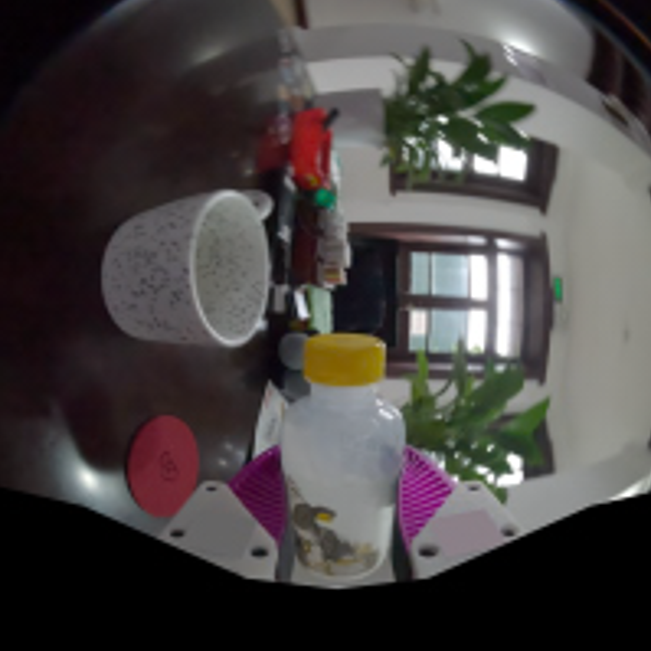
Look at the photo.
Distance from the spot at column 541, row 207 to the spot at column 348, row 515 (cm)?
402.3 cm

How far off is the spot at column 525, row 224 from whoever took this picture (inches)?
109.3 in

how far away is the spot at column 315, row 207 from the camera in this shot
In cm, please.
49.5 cm

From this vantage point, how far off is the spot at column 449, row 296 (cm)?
340.1 cm

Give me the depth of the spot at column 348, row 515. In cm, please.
10.3 cm

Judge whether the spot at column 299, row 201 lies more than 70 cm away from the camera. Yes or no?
no

